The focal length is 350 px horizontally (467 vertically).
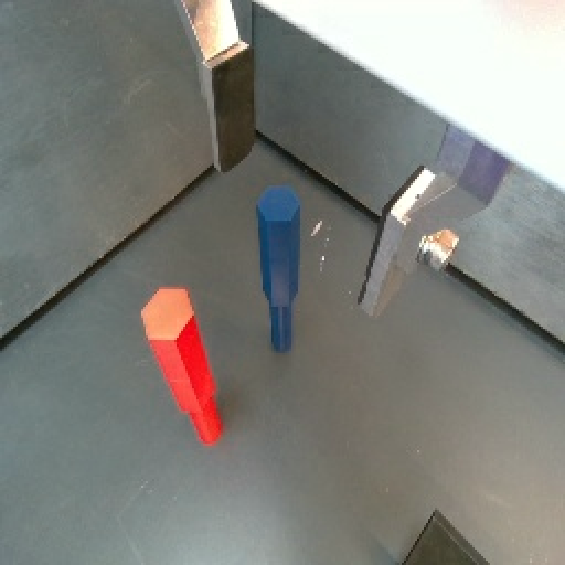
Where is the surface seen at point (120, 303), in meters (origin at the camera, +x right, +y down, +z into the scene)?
(-0.125, 0.011, 0.276)

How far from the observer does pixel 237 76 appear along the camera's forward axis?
0.382ft

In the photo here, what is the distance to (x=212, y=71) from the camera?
0.112 m

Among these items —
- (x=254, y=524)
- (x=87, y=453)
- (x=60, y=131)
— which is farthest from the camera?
(x=60, y=131)

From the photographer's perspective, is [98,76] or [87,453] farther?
[98,76]

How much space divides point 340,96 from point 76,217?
0.244m

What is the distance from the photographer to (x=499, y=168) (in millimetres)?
84

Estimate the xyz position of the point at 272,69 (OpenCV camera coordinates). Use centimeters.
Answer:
(-0.3, -16.7, 35.5)

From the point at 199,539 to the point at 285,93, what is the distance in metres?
0.303

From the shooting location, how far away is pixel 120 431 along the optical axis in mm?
226

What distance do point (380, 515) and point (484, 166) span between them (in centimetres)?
16.6

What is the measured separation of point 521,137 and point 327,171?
0.919 ft

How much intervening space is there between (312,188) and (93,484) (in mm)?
253

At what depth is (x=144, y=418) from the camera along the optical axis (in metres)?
0.230

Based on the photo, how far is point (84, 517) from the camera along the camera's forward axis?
0.202 m

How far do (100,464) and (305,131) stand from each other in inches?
10.84

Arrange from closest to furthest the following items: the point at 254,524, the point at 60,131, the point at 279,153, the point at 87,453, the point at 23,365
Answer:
1. the point at 254,524
2. the point at 87,453
3. the point at 23,365
4. the point at 60,131
5. the point at 279,153

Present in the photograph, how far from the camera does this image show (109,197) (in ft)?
0.966

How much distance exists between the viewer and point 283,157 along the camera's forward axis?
36.0cm

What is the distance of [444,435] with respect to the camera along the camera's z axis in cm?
21.9

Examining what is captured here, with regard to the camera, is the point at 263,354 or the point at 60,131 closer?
the point at 263,354

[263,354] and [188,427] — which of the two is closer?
[188,427]

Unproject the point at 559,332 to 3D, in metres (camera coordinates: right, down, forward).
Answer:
(0.199, 0.025, 0.240)
